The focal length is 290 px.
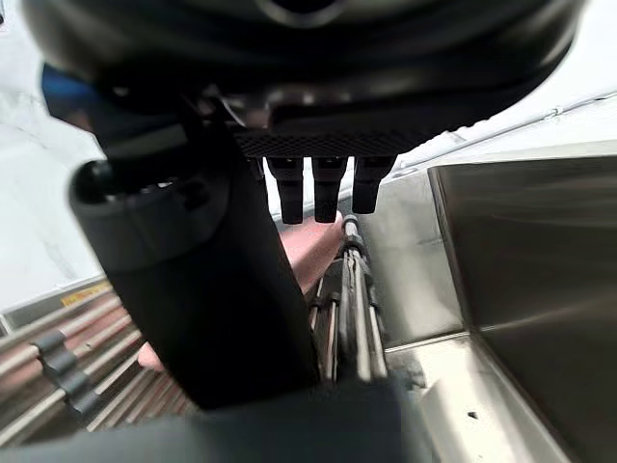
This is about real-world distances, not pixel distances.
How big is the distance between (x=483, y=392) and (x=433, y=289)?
106 mm

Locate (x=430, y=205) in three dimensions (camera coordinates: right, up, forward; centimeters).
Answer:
(12.4, 3.3, 30.4)

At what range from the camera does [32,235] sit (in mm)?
582

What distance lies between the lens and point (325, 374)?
79mm

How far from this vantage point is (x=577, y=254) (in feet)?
0.440

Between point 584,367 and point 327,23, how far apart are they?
0.214 meters

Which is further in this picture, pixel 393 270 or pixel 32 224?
pixel 32 224

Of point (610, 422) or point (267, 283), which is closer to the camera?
point (267, 283)

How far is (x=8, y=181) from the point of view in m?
0.558

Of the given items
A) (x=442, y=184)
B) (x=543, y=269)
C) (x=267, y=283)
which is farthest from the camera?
(x=442, y=184)

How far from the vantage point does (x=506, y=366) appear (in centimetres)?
27.0

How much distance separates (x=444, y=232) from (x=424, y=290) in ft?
0.231

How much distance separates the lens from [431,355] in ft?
1.092

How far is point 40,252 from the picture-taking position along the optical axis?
23.19 inches

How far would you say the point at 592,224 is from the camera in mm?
116

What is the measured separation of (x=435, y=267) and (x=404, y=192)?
0.092 meters

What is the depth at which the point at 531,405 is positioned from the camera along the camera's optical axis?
9.27 inches

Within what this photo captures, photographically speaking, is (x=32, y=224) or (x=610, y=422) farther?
(x=32, y=224)

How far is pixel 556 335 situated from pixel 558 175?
0.109 meters

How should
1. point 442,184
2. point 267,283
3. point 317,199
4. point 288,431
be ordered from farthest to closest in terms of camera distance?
point 442,184 → point 317,199 → point 267,283 → point 288,431

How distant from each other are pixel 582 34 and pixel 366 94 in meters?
0.535

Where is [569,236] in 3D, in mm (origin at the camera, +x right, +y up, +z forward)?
(120, 0, 134)

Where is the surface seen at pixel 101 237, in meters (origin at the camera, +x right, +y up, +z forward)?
(-0.032, 0.000, 0.044)
